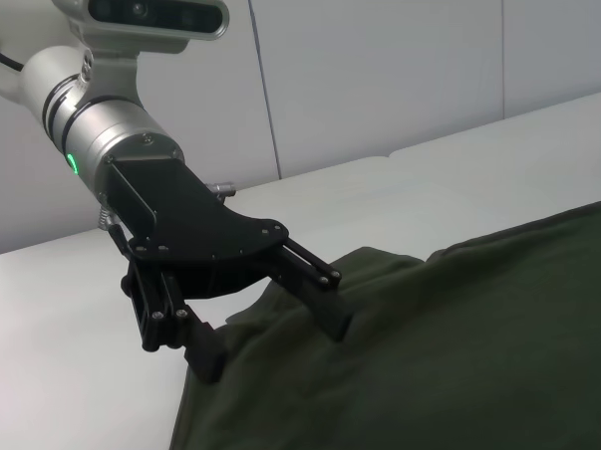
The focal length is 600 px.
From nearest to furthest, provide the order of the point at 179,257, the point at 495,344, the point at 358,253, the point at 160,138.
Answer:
the point at 179,257, the point at 160,138, the point at 495,344, the point at 358,253

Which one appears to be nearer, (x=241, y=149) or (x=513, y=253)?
(x=513, y=253)

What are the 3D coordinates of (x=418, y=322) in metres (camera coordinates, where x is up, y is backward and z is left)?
(-0.076, -0.470, -0.091)

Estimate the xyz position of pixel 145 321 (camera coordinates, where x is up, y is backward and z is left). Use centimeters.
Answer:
(-4.2, -26.2, 6.7)

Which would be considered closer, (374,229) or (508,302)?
(508,302)

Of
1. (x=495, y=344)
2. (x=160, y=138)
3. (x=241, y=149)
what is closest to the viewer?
(x=160, y=138)

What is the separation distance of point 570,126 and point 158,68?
587 millimetres

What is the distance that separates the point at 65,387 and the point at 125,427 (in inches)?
3.38

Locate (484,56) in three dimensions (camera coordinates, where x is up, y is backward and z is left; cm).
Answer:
(26.2, -94.2, -28.6)

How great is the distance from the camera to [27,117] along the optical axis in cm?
77.6

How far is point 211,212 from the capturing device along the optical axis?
12.52 inches

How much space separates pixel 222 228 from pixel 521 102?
2.682 feet

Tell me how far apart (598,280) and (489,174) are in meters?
0.290

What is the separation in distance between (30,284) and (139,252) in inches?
18.35

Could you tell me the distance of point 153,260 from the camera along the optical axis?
0.910 ft

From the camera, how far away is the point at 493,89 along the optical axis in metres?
0.967

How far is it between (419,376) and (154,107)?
56.5 centimetres

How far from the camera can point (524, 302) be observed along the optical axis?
1.555 ft

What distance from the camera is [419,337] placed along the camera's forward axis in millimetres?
451

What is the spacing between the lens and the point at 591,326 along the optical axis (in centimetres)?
43.5

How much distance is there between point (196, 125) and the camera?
2.799ft

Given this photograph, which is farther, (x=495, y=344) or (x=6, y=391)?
(x=6, y=391)

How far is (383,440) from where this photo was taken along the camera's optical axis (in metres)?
0.366
